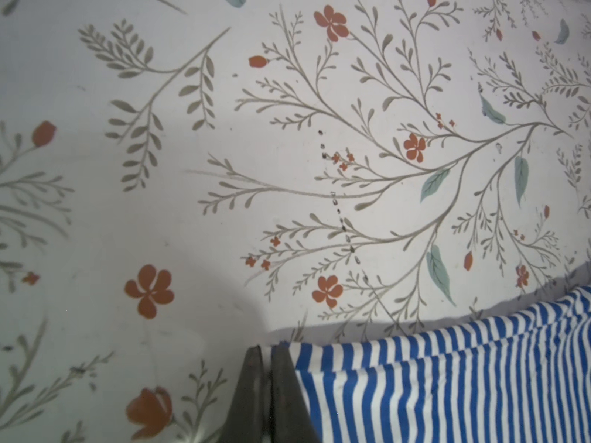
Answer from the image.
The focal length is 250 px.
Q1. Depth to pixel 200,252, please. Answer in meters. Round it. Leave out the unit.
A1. 0.10

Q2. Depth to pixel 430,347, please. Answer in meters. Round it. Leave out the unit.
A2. 0.13

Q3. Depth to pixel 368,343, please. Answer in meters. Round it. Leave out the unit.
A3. 0.12

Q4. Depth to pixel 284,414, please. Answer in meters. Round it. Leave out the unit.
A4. 0.06

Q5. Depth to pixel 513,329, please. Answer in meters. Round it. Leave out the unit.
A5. 0.15

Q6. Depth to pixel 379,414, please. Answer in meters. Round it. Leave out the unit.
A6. 0.12

